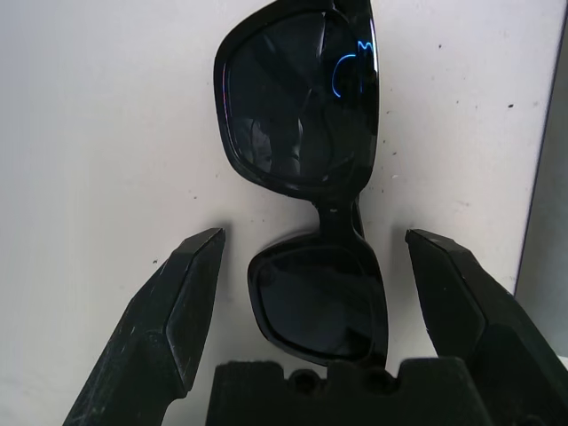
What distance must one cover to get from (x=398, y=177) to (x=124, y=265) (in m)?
0.113

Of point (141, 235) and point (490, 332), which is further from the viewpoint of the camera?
point (141, 235)

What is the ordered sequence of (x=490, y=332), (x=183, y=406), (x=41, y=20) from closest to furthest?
(x=490, y=332), (x=41, y=20), (x=183, y=406)

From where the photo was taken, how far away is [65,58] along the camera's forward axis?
11.3cm

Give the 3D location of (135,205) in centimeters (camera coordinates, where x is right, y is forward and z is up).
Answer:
(-5.3, 13.1, 0.2)

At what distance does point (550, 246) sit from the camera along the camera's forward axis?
0.472ft

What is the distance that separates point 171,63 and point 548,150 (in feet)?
0.482

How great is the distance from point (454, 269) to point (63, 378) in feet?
0.537

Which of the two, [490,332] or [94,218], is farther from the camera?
[94,218]

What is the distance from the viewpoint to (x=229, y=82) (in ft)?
0.392

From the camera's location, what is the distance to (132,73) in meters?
0.116

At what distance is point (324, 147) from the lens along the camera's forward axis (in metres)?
0.126

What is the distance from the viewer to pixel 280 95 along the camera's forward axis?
0.121m

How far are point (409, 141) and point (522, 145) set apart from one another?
0.047m

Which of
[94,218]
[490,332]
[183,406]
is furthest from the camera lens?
[183,406]

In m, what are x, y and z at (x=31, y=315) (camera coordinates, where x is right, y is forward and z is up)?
(-0.100, 0.141, -0.042)

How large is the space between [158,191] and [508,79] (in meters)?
0.136

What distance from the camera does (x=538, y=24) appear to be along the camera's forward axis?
124 mm

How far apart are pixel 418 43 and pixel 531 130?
0.194 feet

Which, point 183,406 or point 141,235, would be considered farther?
point 183,406

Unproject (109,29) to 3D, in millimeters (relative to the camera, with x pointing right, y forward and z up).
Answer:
(-54, 111, 58)

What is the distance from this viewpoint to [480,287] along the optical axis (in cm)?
8.7

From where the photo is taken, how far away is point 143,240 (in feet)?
0.446
